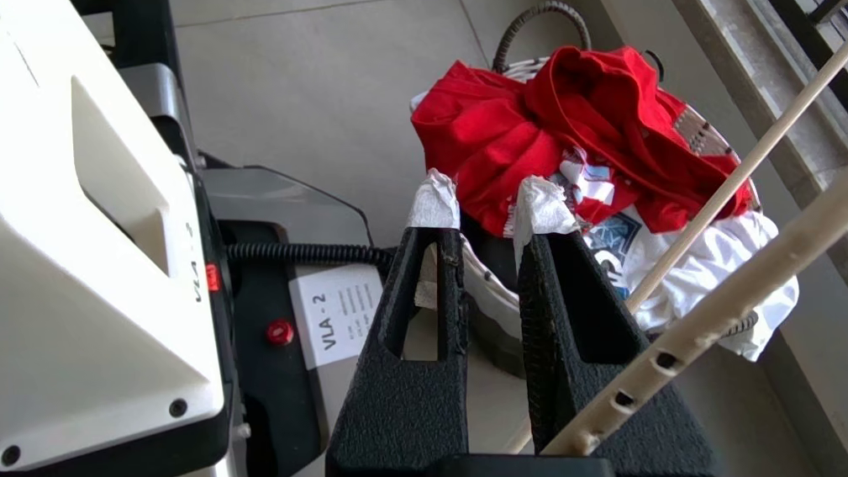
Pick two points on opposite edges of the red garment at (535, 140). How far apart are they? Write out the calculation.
Physical span ≈ 27.2 cm
Endpoints: (422, 143), (684, 138)
Span in the image = √((684 − 422)² + (143 − 138)²) = 262 px
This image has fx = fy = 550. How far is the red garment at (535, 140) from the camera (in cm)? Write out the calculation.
Depth = focal length × physical span ÷ span in the image = 550 × 27.2 ÷ 262 = 57.1 cm
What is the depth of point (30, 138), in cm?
20.9
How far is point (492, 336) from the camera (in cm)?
76.1
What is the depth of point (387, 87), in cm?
106.4
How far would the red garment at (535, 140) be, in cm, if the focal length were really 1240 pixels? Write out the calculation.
Depth = focal length × physical span ÷ span in the image = 1240 × 27.2 ÷ 262 = 128.7 cm
